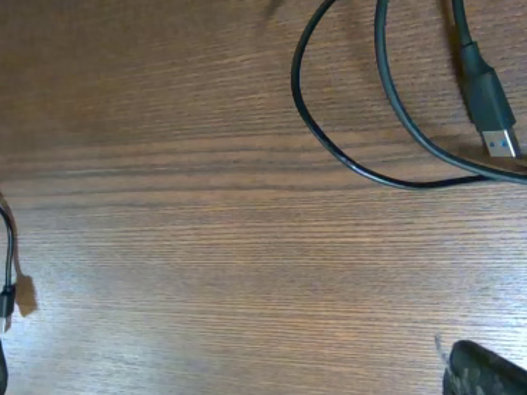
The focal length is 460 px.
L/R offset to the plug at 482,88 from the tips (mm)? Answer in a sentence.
The left/right gap between the gripper fingers and the plug at 482,88 measures 102 millimeters to the right.
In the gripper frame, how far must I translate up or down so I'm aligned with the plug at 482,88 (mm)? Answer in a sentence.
In the end effector's frame, the vertical correction needed to align with the plug at 482,88 is 33 millimeters up.
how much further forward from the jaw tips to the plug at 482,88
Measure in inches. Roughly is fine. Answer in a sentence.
The remaining forward travel before the fingers are even with the plug at 482,88 is 4 inches.
